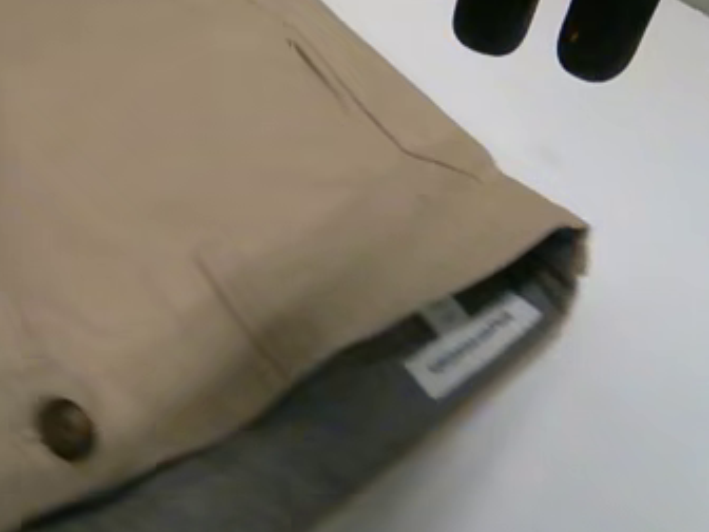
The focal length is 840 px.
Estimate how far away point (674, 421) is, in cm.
31.9
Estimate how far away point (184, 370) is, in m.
0.274
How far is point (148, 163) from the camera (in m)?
0.342
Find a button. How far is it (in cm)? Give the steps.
Pixel: (66, 429)
Opposite edges: (43, 407), (89, 453)
Size in pixels = √((89 − 43)² + (453 − 407)²) = 65 px
Physical size ≈ 2.0 cm
Distance = focal length × physical size ÷ size in pixels = 840 × 2.0 ÷ 65 = 25.8 cm
